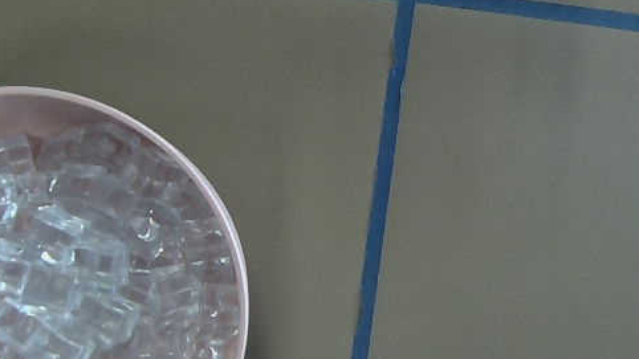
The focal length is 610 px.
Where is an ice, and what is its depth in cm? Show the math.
Pixel: (8, 155)
Opposite edges: (1, 138), (7, 172)
Size in pixels = sqrt((7 - 1)^2 + (172 - 138)^2) = 35 px
True size ≈ 1.8 cm
Depth = focal length * true size / size in pixels = 610 * 1.8 / 35 = 31.4 cm
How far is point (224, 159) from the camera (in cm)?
36.8
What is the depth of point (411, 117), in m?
0.367
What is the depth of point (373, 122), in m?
0.367
